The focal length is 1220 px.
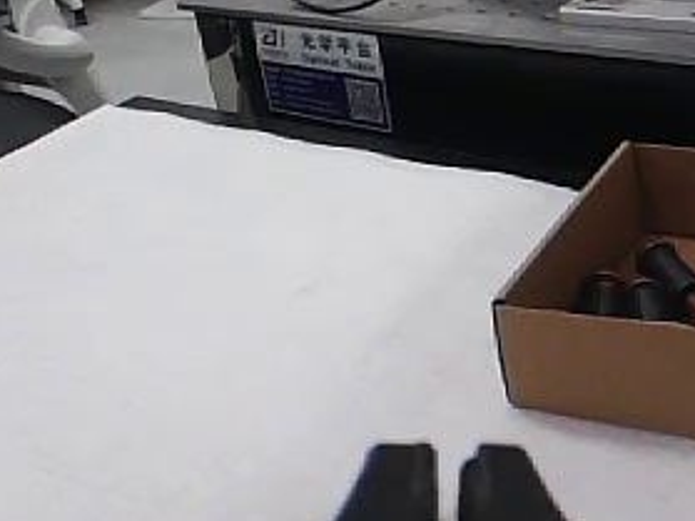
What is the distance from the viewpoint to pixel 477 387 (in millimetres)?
510

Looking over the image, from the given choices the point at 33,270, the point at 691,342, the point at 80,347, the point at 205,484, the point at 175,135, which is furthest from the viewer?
the point at 175,135

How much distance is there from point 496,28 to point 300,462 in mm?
351

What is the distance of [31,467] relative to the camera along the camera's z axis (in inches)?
20.56

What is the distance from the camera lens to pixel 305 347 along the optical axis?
56.3cm

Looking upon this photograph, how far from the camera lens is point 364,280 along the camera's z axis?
1.993ft

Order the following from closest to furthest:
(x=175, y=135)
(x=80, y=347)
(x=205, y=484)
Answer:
1. (x=205, y=484)
2. (x=80, y=347)
3. (x=175, y=135)

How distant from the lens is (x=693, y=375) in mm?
439

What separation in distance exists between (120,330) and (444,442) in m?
0.20

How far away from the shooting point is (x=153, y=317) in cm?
61.6

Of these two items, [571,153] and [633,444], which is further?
[571,153]

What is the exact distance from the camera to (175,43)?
381.0 cm

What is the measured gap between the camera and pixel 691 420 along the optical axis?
17.72 inches

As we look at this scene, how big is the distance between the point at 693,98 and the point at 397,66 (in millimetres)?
218

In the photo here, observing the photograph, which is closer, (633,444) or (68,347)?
(633,444)

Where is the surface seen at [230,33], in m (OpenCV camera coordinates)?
(-0.086, -0.167, 0.899)

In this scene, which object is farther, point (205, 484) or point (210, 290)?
point (210, 290)

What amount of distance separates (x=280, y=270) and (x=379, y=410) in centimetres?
14.6

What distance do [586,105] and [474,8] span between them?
12.1 cm

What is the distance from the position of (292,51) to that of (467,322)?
1.199 feet

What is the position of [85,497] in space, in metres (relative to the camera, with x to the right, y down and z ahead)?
(-0.103, 0.094, 0.498)

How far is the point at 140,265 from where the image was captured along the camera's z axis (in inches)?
26.28

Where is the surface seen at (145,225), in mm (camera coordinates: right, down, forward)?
(-116, -20, 711)
